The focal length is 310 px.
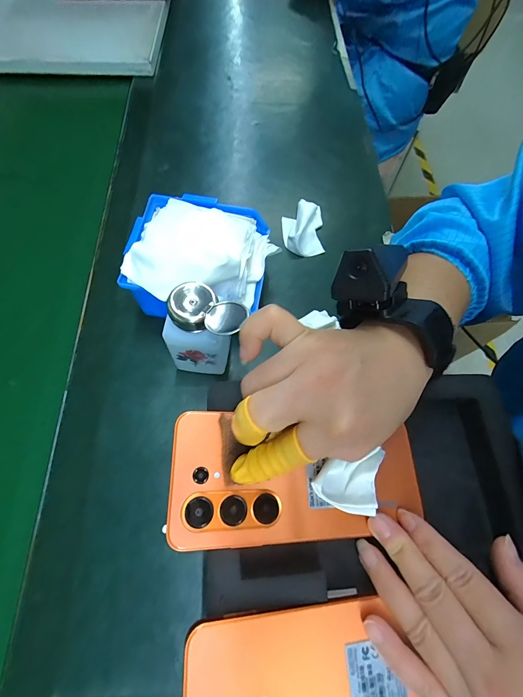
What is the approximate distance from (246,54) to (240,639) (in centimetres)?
85.5

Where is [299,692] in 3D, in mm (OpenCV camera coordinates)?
(20, 177, 158)

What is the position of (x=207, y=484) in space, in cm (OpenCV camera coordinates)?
(-3.3, 8.2, 18.4)

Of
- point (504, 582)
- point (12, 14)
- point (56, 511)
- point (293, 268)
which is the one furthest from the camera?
point (12, 14)

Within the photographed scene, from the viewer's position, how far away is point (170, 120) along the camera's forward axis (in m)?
0.498

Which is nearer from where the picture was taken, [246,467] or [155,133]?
[246,467]

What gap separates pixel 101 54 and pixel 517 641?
0.875 m

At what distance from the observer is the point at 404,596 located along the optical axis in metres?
0.176

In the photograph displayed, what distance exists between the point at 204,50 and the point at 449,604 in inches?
35.97

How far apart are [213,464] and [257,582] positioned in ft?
0.232

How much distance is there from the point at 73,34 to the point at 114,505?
79.3cm

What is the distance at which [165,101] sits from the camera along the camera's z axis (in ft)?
1.690

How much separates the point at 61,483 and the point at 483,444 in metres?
0.348

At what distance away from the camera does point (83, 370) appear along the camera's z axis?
1.049ft

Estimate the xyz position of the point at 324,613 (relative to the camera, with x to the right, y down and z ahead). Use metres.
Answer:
(0.035, 0.150, 0.173)

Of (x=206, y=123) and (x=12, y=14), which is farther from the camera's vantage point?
(x=12, y=14)

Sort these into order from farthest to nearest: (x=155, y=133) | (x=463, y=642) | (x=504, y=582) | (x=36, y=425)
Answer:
(x=155, y=133) → (x=36, y=425) → (x=504, y=582) → (x=463, y=642)

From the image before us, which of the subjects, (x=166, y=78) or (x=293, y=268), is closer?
(x=293, y=268)

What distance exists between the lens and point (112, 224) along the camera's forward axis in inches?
15.41

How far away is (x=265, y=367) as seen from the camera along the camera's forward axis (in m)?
0.168

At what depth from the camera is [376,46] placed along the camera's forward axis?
829 mm

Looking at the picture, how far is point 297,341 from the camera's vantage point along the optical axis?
0.563ft

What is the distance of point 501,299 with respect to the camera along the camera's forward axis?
0.791 feet
